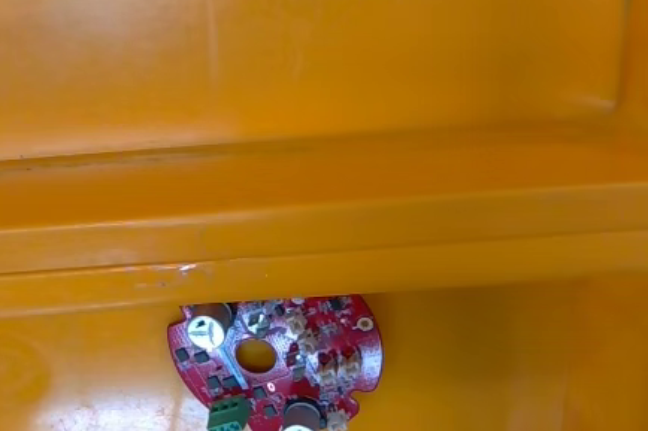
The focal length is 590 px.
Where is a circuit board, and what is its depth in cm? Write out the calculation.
Pixel: (323, 354)
Edges: (181, 376), (382, 359)
Apparent size = √((382 - 181)² + (376 - 359)²) = 202 px
Actual size ≈ 8.9 cm
Depth = focal length · actual size / apparent size = 590 · 8.9 / 202 = 26.0 cm
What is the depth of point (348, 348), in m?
0.242
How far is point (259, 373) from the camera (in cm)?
25.7
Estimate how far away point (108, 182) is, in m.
0.204
